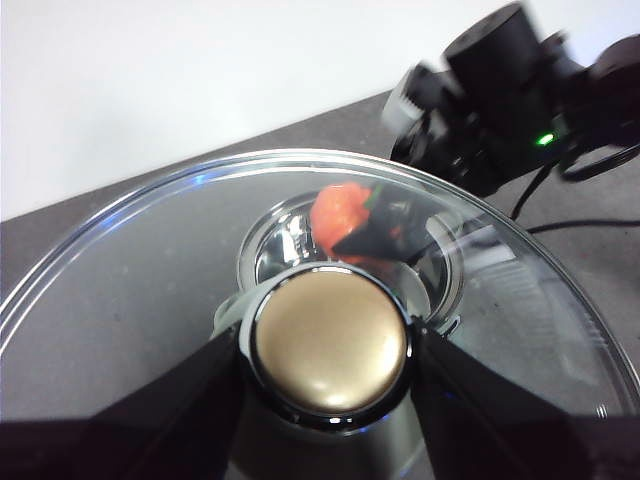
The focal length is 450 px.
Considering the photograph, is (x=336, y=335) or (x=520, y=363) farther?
(x=520, y=363)

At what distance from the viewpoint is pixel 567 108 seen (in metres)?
0.31

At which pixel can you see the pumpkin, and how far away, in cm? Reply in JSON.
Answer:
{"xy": [340, 212], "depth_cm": 20.7}

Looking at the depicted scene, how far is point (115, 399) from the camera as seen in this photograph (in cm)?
19.7

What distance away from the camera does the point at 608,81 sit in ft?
0.94

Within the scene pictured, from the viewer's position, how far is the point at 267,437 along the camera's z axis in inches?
4.45

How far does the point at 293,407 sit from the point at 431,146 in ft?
0.92

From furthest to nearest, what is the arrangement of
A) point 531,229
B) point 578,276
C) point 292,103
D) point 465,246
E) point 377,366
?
point 292,103 → point 531,229 → point 578,276 → point 465,246 → point 377,366

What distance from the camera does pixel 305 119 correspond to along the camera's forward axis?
0.93m

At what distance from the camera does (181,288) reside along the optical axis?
0.646 feet

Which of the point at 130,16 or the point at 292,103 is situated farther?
the point at 292,103

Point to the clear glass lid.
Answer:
(131, 290)

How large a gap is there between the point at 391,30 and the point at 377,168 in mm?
798

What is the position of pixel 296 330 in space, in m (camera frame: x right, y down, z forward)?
(-0.007, 0.021, 0.107)

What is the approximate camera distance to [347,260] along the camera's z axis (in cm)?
20.9

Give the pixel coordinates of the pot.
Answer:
(270,251)

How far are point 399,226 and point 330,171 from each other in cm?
4.0

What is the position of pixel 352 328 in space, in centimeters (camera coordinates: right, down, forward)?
(0.6, 2.1, 10.7)

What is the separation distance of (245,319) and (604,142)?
0.30 metres

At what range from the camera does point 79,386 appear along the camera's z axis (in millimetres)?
187
